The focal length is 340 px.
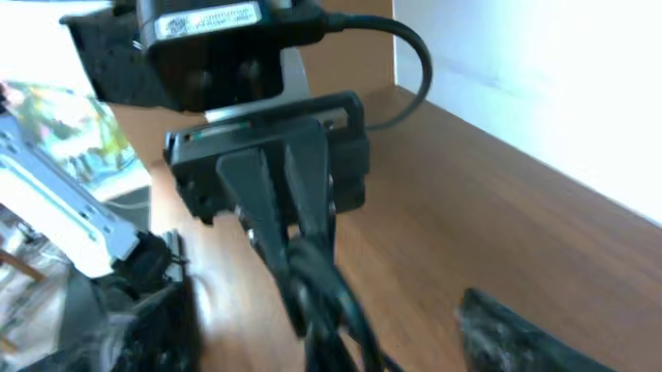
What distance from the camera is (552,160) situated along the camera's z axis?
0.68m

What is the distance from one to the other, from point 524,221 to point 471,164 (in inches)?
7.36

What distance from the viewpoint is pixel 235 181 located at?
5.58 inches

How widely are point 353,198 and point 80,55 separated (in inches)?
7.78

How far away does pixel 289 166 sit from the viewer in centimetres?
14.6

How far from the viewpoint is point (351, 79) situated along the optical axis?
1.07m

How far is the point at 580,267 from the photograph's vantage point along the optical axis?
502 mm

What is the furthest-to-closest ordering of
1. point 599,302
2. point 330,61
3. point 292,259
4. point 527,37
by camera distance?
point 330,61 > point 527,37 > point 599,302 > point 292,259

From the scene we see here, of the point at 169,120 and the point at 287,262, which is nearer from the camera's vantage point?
the point at 287,262

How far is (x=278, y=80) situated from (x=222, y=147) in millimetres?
40

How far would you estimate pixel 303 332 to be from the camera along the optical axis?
0.10m

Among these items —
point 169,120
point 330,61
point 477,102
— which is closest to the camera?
point 477,102

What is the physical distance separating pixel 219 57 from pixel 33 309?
2.22 m

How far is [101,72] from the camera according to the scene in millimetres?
217

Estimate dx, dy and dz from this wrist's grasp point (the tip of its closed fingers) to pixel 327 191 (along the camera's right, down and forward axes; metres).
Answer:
(0.000, -0.032, 0.047)

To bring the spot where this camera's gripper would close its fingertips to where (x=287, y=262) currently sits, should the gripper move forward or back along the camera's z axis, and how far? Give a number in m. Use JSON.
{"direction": "forward", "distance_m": 0.022}

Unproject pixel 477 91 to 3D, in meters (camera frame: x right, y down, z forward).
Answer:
(0.362, -0.226, 0.812)

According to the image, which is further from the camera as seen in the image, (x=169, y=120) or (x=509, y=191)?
(x=169, y=120)

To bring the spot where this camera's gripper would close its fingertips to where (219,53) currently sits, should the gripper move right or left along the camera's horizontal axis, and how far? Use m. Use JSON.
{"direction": "left", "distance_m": 0.039}

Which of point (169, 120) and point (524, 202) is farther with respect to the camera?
point (169, 120)

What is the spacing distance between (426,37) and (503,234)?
1.956ft

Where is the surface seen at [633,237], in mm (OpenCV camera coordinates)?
(486, 84, 530)

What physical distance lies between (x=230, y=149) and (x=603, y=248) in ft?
2.02

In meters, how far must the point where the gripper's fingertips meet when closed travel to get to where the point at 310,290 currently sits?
0.009

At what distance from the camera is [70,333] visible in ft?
4.97

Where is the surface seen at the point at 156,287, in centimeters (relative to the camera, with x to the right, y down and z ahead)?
(-23.2, 14.0, 45.1)

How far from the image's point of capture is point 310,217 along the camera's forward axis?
0.13 m
